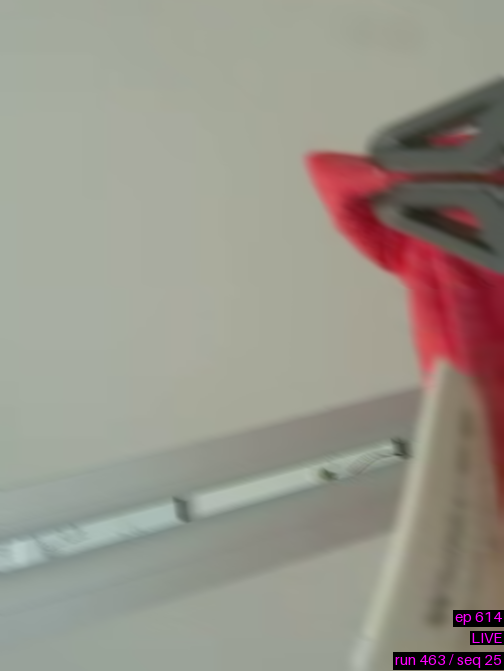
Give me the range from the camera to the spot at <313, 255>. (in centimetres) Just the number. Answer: 43.9
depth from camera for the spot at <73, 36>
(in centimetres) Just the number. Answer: 40.7
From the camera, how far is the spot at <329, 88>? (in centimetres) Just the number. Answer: 42.7
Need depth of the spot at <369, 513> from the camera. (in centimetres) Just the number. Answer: 46.0
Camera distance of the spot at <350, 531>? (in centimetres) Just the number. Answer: 45.9
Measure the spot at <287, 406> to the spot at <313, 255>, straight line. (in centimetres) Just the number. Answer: 9.7
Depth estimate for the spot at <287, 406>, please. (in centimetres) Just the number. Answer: 44.9
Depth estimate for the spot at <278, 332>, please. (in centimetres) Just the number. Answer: 44.3
